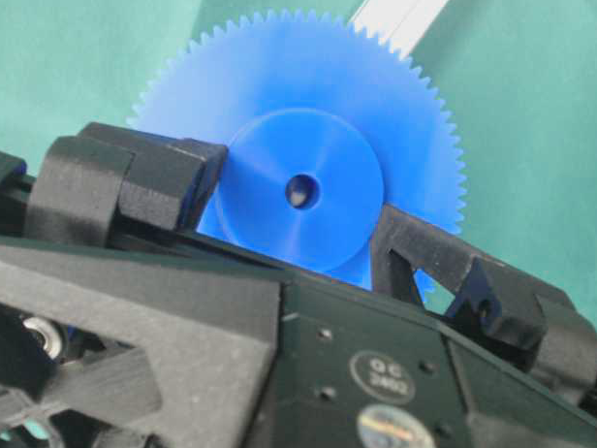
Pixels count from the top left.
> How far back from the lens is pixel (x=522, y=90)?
29.5 cm
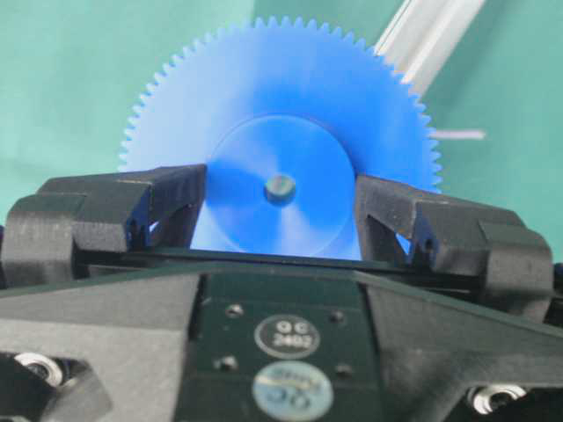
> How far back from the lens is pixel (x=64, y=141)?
30.3 cm
